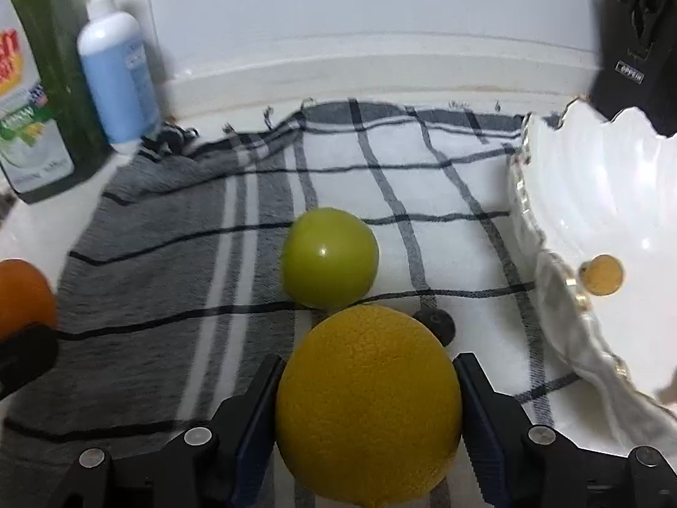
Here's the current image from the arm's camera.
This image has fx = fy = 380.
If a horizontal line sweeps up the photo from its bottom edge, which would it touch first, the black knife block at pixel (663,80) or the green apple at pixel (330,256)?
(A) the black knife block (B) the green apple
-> B
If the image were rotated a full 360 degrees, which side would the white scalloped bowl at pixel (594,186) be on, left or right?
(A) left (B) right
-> B
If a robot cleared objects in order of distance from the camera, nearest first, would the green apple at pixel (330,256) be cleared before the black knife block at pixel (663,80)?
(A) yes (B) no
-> A
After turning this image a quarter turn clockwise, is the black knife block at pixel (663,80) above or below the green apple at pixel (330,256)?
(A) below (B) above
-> A
